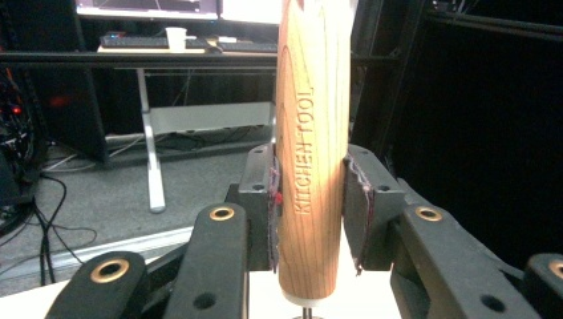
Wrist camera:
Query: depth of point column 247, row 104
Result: About 1.660 meters.
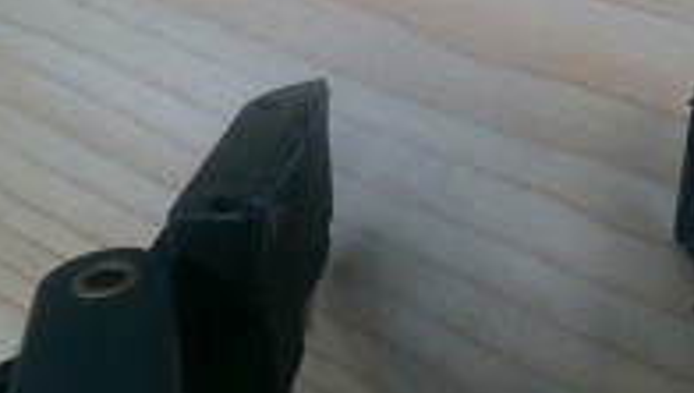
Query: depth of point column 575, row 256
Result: About 0.113 meters.
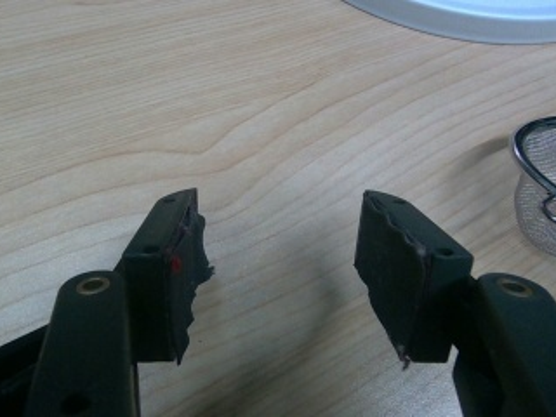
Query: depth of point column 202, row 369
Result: About 0.102 meters.
